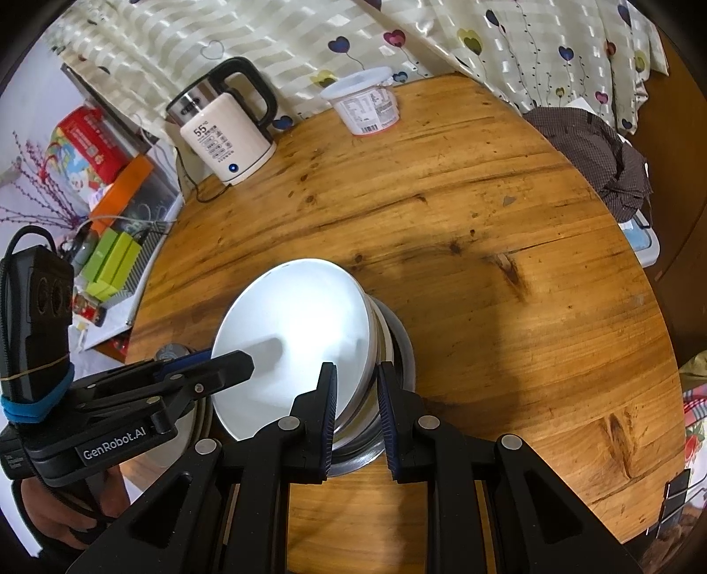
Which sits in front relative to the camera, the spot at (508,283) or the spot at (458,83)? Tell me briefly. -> the spot at (508,283)
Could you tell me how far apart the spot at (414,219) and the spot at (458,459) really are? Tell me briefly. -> Straight line: 8.9 in.
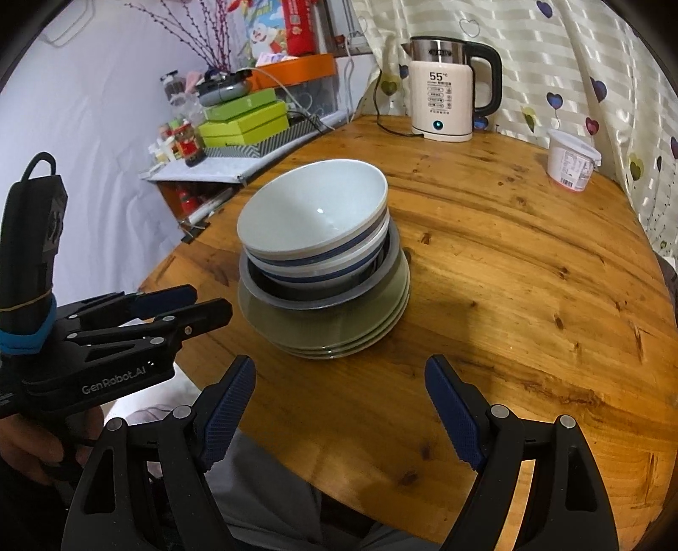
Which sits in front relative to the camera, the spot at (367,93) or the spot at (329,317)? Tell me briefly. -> the spot at (329,317)
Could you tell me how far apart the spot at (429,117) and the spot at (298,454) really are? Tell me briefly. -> Straight line: 23.1 in.
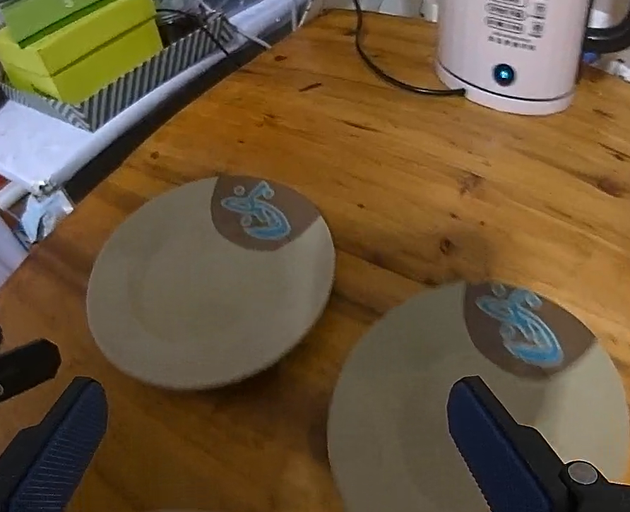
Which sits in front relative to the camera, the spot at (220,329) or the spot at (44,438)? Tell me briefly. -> the spot at (44,438)
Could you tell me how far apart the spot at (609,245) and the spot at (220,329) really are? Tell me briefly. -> Straight line: 10.1 in.
